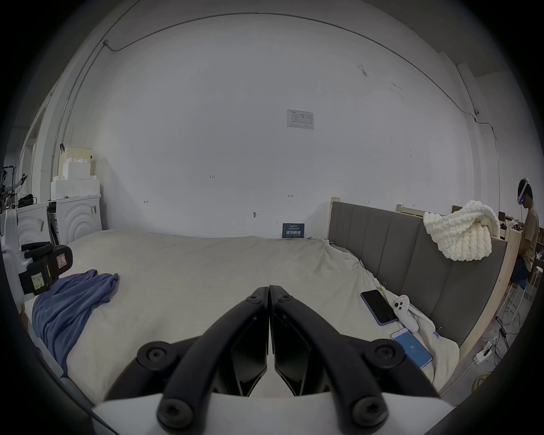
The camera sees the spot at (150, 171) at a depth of 109.9 centimetres.
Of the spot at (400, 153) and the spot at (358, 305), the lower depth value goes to the spot at (358, 305).
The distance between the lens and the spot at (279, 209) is 124.4 centimetres.
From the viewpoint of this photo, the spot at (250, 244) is 104.1 centimetres away.
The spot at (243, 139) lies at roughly 113.4 centimetres from the camera.
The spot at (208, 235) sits 122.8 centimetres from the camera.
